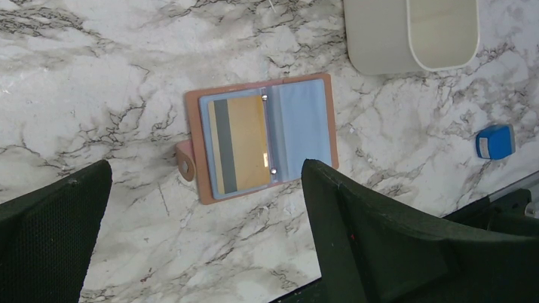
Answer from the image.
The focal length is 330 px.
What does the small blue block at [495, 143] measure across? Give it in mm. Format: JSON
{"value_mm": 55}

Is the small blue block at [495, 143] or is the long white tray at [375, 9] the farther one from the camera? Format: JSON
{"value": "small blue block"}

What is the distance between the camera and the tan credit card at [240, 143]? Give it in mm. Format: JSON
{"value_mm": 302}

